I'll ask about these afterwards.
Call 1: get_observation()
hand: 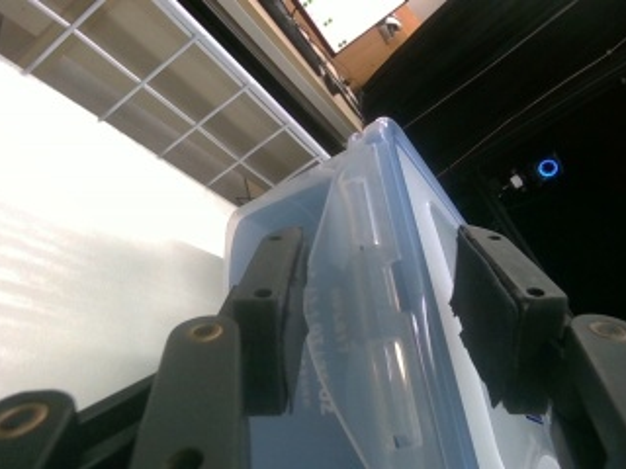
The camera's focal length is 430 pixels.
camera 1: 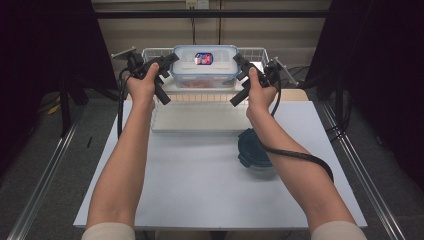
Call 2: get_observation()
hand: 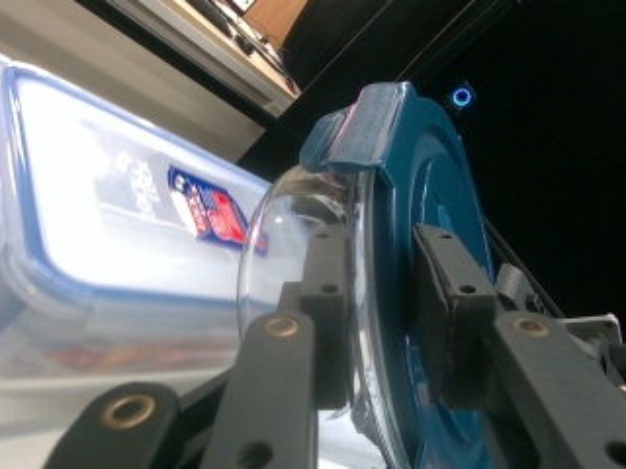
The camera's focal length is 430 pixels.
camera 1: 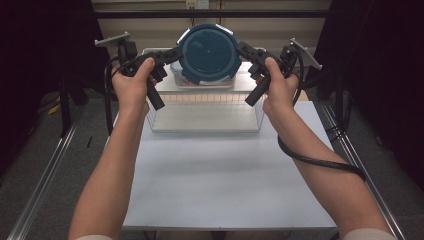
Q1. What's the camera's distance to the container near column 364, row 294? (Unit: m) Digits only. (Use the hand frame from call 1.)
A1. 0.093

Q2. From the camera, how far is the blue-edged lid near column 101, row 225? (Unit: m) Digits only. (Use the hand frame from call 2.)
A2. 0.163

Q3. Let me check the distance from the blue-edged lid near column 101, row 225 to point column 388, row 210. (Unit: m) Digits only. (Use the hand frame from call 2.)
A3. 0.116

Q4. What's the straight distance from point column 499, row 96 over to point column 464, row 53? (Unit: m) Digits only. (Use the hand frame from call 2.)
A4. 0.190

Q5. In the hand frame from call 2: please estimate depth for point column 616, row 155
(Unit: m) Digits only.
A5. 1.054

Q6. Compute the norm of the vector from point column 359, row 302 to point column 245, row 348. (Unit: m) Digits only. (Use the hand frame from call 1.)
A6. 0.029

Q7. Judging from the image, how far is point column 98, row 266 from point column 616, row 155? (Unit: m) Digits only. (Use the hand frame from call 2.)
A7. 1.273

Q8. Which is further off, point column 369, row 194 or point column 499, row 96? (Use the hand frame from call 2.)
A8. point column 499, row 96

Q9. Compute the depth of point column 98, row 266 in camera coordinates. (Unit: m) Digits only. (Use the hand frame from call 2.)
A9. 0.150

